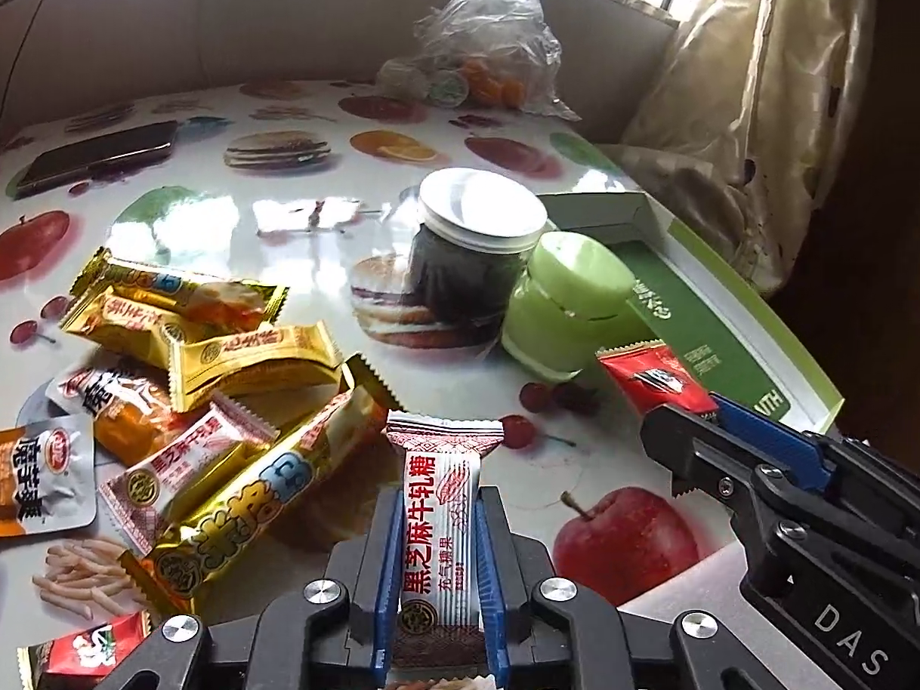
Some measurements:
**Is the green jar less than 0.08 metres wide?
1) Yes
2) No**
1

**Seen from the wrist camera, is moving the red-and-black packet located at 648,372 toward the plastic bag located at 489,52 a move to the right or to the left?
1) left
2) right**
1

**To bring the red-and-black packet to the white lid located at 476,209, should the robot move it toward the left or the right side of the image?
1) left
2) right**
1

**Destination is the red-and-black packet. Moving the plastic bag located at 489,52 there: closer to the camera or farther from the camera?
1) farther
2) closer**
2

